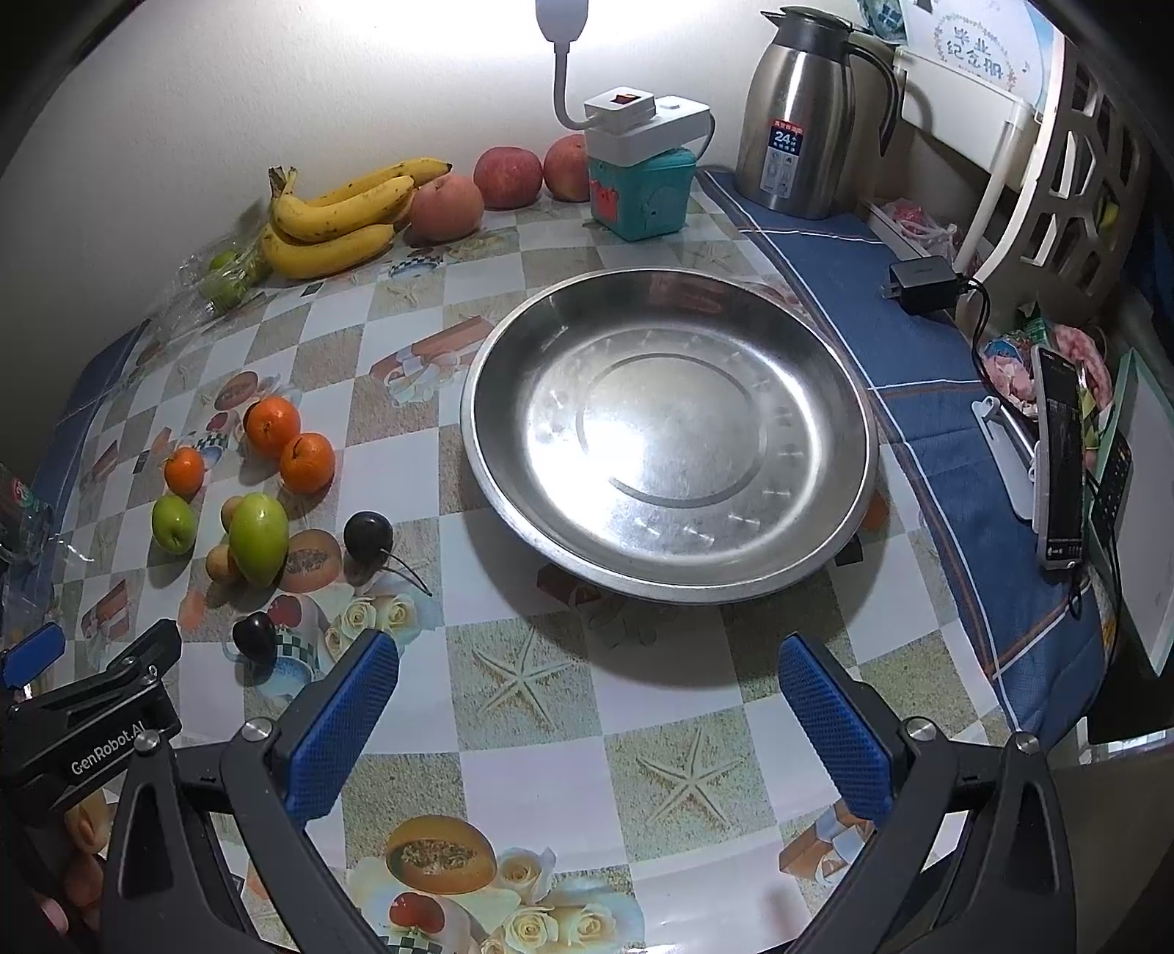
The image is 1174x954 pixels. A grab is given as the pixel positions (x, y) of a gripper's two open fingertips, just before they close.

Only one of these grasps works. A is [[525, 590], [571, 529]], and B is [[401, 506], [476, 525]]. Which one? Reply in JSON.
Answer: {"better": "A", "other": "finger_hits_object"}

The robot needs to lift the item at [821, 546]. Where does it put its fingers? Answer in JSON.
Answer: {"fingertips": [[459, 374], [550, 389]]}

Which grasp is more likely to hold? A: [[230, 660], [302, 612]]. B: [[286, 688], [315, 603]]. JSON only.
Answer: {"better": "A", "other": "misses"}

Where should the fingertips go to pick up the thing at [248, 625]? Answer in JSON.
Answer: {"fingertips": [[258, 680], [276, 600]]}

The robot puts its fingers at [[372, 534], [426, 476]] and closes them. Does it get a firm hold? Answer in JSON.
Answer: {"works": false, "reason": "finger_hits_object"}

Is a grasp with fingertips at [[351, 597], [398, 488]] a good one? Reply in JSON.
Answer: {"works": true}

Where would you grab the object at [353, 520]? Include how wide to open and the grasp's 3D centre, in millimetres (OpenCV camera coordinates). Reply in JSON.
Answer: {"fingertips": [[344, 575], [401, 507]], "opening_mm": 49, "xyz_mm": [-115, 20, 224]}

